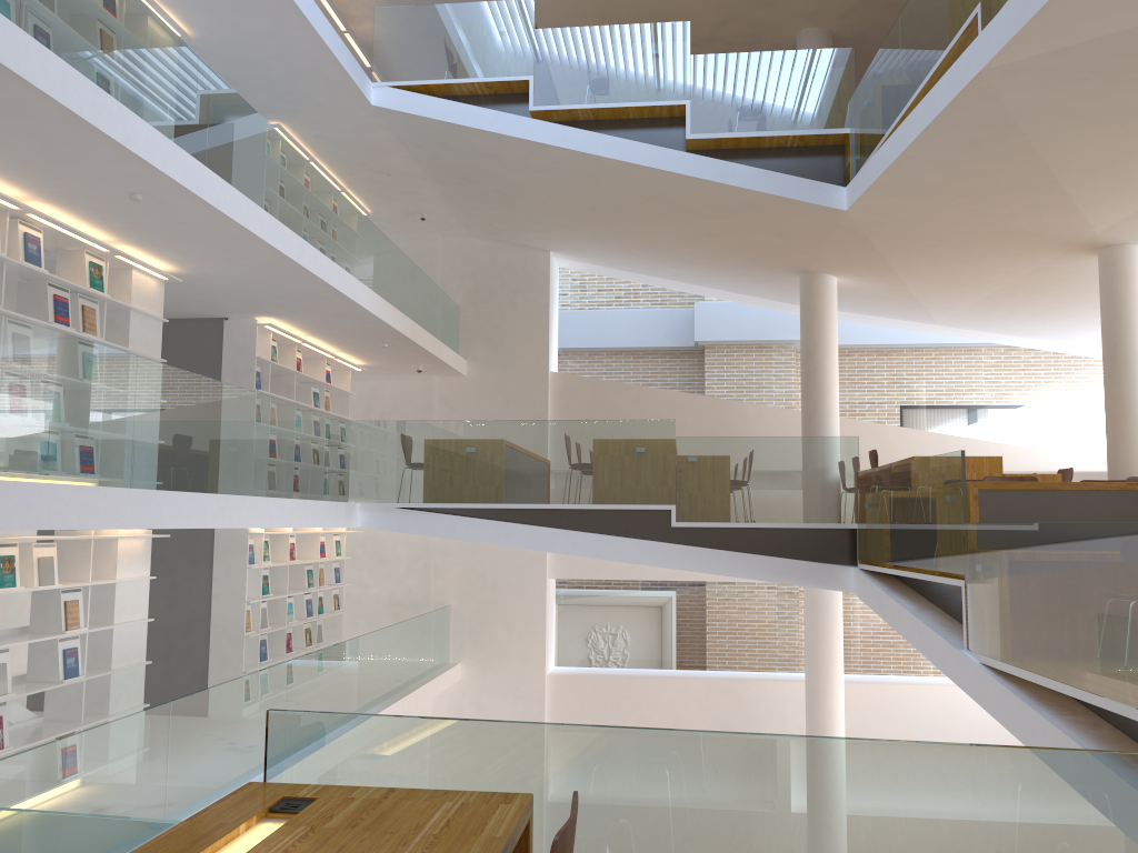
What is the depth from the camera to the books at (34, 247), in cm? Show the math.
Edges: (32, 233), (33, 265)
Real span parallel to the image plane: about 20.7 cm
Span in pixels = sqrt((33 - 32)^2 + (265 - 233)^2) = 32 px
Focal length: about 990 px
Depth = focal length * real span / span in pixels = 990 * 20.7 / 32 = 640.4 cm
